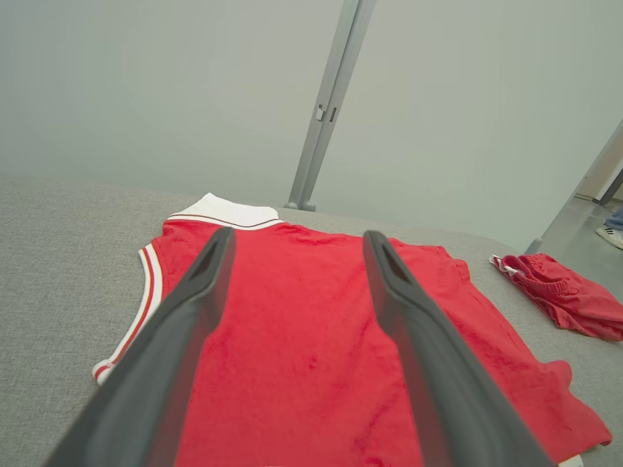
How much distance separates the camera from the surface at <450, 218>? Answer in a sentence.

The surface at <450, 218> sits 103 cm from the camera.

